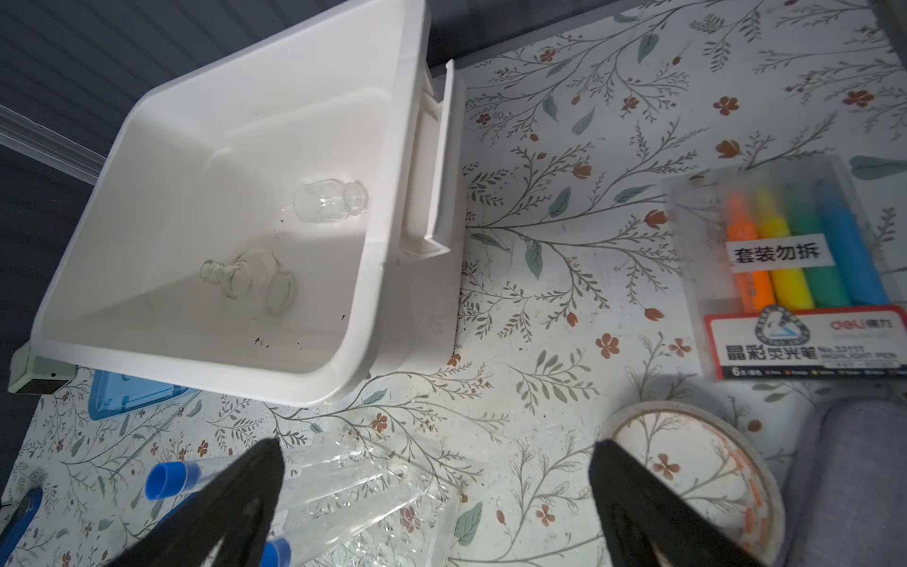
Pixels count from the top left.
Which side of the image centre is crowded by the tape roll at (697, 481), left or right? Return JSON.
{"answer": "right"}
To slide the highlighter pack at (795, 274) to the horizontal centre of the photo, which way should it move, right or left? Return JSON.
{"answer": "left"}
If the gripper pulled the tape roll at (697, 481) sideways toward itself, which way would the tape roll at (697, 481) slide, right or left, from the camera's view? Return JSON.
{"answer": "left"}
